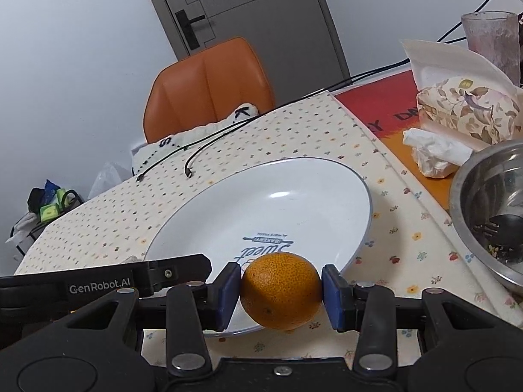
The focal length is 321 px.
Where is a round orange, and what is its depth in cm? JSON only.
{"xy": [281, 290], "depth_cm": 11.8}
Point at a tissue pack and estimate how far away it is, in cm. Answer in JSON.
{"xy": [467, 112], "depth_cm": 27.1}
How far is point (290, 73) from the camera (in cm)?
173.1
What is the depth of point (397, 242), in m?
0.23
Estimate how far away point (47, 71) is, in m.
1.40
